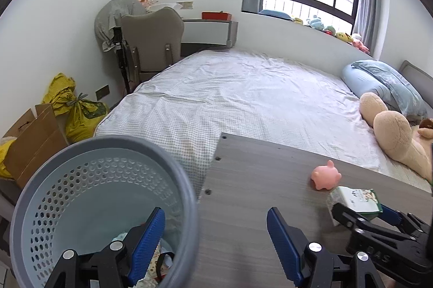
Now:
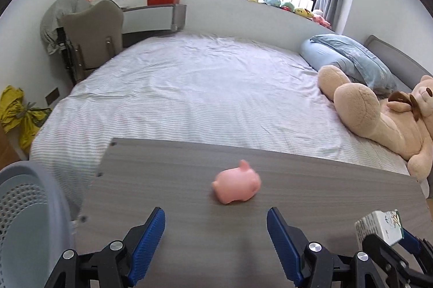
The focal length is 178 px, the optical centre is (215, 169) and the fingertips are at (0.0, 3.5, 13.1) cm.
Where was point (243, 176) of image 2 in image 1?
[332, 171]
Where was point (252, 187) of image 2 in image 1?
[336, 179]
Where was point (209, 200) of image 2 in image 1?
[307, 186]
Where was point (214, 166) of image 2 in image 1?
[307, 165]
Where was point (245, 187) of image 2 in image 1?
[334, 178]
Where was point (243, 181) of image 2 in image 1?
[332, 173]
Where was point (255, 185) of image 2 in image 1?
[338, 178]
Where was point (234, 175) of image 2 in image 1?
[326, 169]
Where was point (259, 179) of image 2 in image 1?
[340, 175]
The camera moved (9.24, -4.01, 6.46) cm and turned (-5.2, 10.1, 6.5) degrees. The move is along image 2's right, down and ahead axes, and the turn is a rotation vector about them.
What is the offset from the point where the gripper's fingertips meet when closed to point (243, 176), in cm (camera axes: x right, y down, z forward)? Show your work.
Match in image 1: (332, 171)
Lens distortion: too large to triangulate
Depth ≈ 16.2 cm
Right of the camera = (x − centre x) × depth ÷ focal length = (243 − 215) × 16.2 ÷ 178 = 2.5 cm
Down from the camera = (y − centre y) × depth ÷ focal length = (176 − 169) × 16.2 ÷ 178 = 0.6 cm
From the fingertips = (right, down, depth) − fingertips = (2.5, 0.6, 16.2) − (0.0, 3.5, 13.1) = (2.5, -2.9, 3.1) cm
Between the fingers? no
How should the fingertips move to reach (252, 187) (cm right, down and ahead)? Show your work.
Match in image 1: (336, 179)
Lens distortion: too large to triangulate
Depth ≈ 15.8 cm
Right of the camera = (x − centre x) × depth ÷ focal length = (252 − 215) × 15.8 ÷ 178 = 3.3 cm
Down from the camera = (y − centre y) × depth ÷ focal length = (187 − 169) × 15.8 ÷ 178 = 1.6 cm
From the fingertips = (right, down, depth) − fingertips = (3.3, 1.6, 15.8) − (0.0, 3.5, 13.1) = (3.3, -1.9, 2.7) cm
Between the fingers? no
